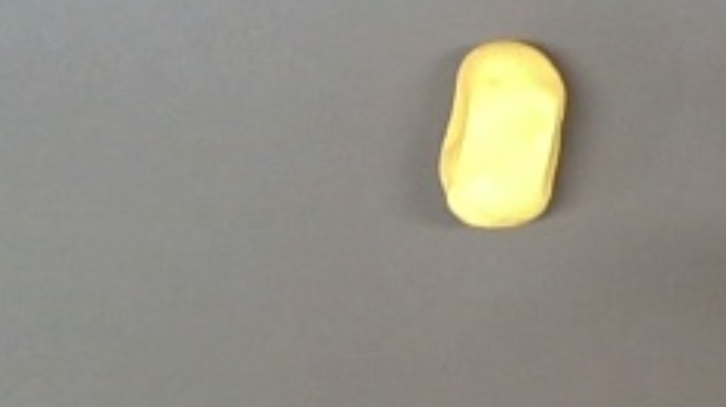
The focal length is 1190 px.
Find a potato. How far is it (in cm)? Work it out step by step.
Location: (503, 133)
Edge pixels: (488, 227), (519, 43)
Span in pixels = sqrt((519 - 488)^2 + (227 - 43)^2) = 187 px
Real span: about 9.3 cm
Depth = focal length * real span / span in pixels = 1190 * 9.3 / 187 = 59.2 cm
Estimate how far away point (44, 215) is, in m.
0.65
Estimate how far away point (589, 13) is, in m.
0.61
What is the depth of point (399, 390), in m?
0.66
